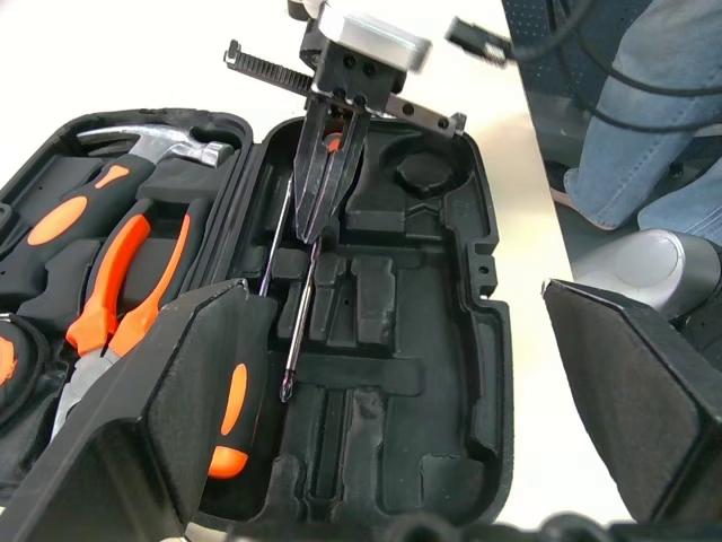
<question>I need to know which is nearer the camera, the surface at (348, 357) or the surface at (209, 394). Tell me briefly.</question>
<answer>the surface at (209, 394)</answer>
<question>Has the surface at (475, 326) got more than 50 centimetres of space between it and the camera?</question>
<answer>No.</answer>
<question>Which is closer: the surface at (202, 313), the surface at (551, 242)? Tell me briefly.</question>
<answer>The surface at (202, 313) is the nearer one.</answer>
